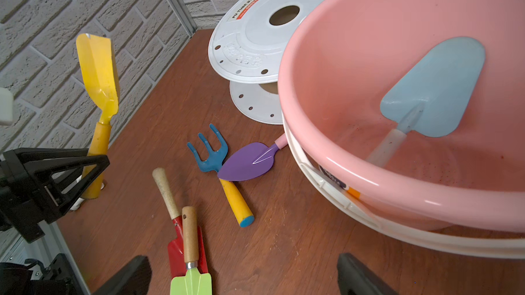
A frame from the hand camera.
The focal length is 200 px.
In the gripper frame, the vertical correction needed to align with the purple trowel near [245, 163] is 8 centimetres down.
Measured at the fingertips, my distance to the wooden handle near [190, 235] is 25 centimetres.
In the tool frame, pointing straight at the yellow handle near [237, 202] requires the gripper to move down.
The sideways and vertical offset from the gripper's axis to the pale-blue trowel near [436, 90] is 20 centimetres to the right and 5 centimetres up.
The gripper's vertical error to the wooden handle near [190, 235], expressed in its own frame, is 16 centimetres down.
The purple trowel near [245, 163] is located 26 centimetres from the end effector's fingertips.
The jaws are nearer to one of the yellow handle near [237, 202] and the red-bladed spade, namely the yellow handle.
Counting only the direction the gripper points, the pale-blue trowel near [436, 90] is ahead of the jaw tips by 15 centimetres.
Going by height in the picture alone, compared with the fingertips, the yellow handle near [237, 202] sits higher.
